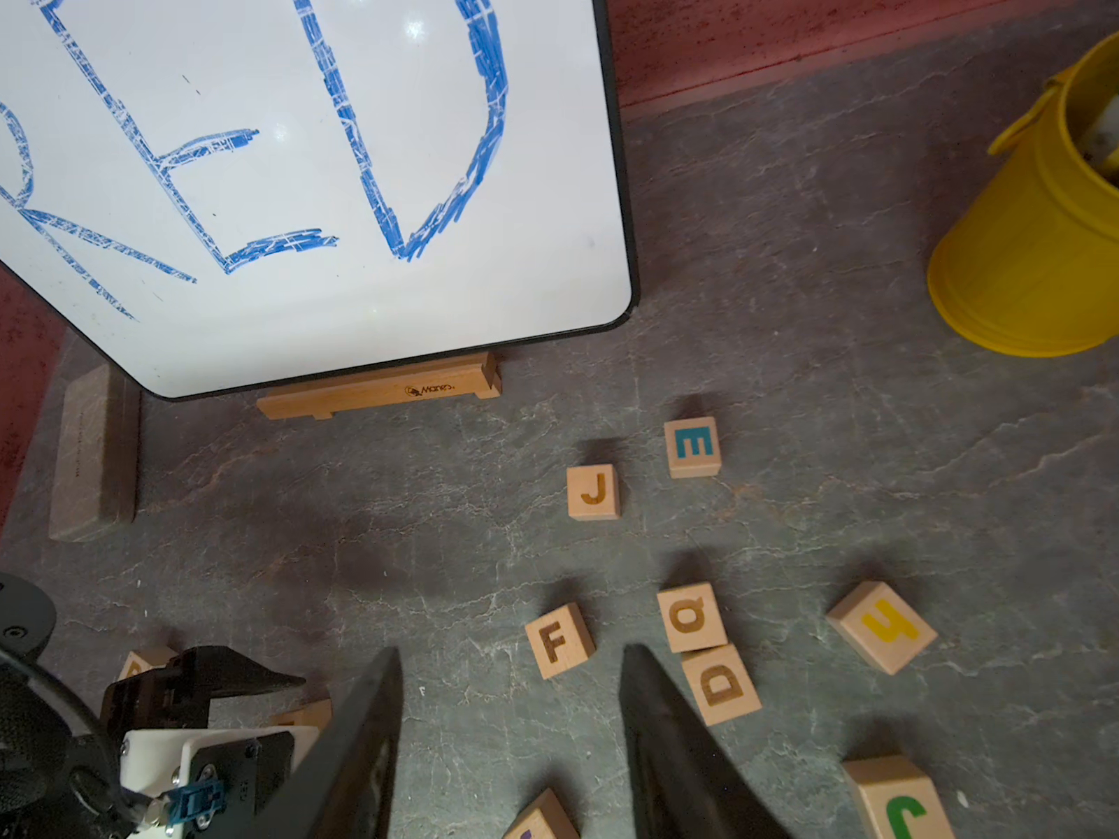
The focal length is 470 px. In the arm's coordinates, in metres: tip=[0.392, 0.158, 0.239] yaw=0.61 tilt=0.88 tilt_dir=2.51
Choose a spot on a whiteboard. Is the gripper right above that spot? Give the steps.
Whiteboard: pixel (292, 187)
Spot straight below the gripper: (638, 625)
Offset right in the image: about -0.146 m
Offset up in the image: about 0.210 m
Image right, in the arm's axes = (cos(yaw), sin(yaw)) = (cos(0.61), sin(0.61)) = (0.820, 0.573)
Image up, in the arm's axes = (-sin(yaw), cos(yaw)) = (-0.573, 0.820)
Move = offset right * image right + offset up * image up = -0.146 * (0.820, 0.573) + 0.210 * (-0.573, 0.820) = (-0.240, 0.089) m
Target = tip + move = (0.392, 0.158) + (-0.240, 0.089) = (0.152, 0.247) m
Distance to move = sqrt((-0.240)^2 + 0.089^2) = 0.256 m
Lined up (within 0.02 m)? 0.256 >= 0.02, so no
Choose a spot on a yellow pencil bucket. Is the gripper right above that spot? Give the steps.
Yellow pencil bucket: pixel (1057, 263)
Spot straight below the gripper: (638, 625)
Offset right in the image: about 0.203 m
Offset up in the image: about 0.145 m
Image right, in the arm's axes = (cos(yaw), sin(yaw)) = (cos(0.61), sin(0.61)) = (0.820, 0.573)
Image up, in the arm's axes = (-sin(yaw), cos(yaw)) = (-0.573, 0.820)
Move = offset right * image right + offset up * image up = 0.203 * (0.820, 0.573) + 0.145 * (-0.573, 0.820) = (0.083, 0.235) m
Target = tip + move = (0.392, 0.158) + (0.083, 0.235) = (0.475, 0.393) m
Distance to move = sqrt(0.083^2 + 0.235^2) = 0.249 m
Lined up (within 0.02 m)? 0.249 >= 0.02, so no
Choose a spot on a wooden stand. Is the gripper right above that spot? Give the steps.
Wooden stand: pixel (451, 377)
Spot straight below the gripper: (638, 625)
Offset right in the image: about -0.102 m
Offset up in the image: about 0.143 m
Image right, in the arm's axes = (cos(yaw), sin(yaw)) = (cos(0.61), sin(0.61)) = (0.820, 0.573)
Image up, in the arm's axes = (-sin(yaw), cos(yaw)) = (-0.573, 0.820)
Move = offset right * image right + offset up * image up = -0.102 * (0.820, 0.573) + 0.143 * (-0.573, 0.820) = (-0.166, 0.059) m
Target = tip + move = (0.392, 0.158) + (-0.166, 0.059) = (0.226, 0.217) m
Distance to move = sqrt((-0.166)^2 + 0.059^2) = 0.176 m
Lined up (within 0.02 m)? 0.176 >= 0.02, so no
